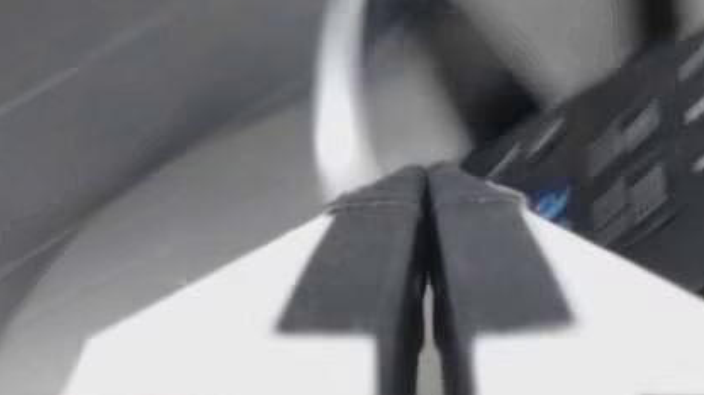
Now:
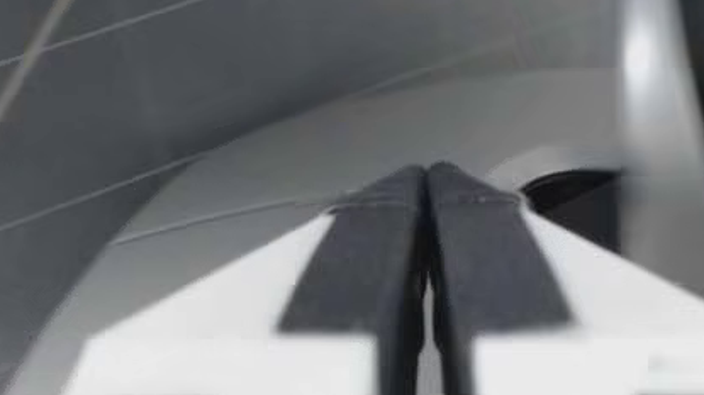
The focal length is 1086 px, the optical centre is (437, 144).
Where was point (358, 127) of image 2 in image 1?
[218, 172]
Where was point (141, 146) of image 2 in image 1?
[36, 223]
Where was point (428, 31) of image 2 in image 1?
[277, 60]
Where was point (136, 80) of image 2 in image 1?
[14, 168]
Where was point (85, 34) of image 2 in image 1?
out of view
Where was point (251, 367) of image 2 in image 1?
on the gripper
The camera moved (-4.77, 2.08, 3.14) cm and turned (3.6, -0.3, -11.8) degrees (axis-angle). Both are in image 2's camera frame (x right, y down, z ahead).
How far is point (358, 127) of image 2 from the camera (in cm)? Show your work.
Match in image 1: (218, 172)
Lens distortion: small
With the camera's turn undone = (218, 172) rotated by (-3.6, 0.3, 11.8) degrees = (215, 195)
Shift in x = 215 - 358 = -143 px
Pixels from centre = 215 - 437 = -222 px
Depth = (focal length * move right - pixels from centre * move ahead) / shift = (1086 * (-4.77) - (-222) * 3.14) / (-143) = (-5180.22 - (-697.08)) / (-143) = -4483.14 / (-143) = 31.4 cm
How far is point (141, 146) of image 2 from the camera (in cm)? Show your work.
Match in image 1: (36, 223)
Lens distortion: small
With the camera's turn undone = (36, 223) rotated by (-3.6, 0.3, 11.8) degrees = (26, 208)
Shift in x = 26 - 141 = -115 px
Pixels from centre = 26 - 437 = -411 px
Depth = (focal length * move right - pixels from centre * move ahead) / shift = (1086 * (-4.77) - (-411) * 3.14) / (-115) = (-5180.22 - (-1290.54)) / (-115) = -3889.68 / (-115) = 33.8 cm
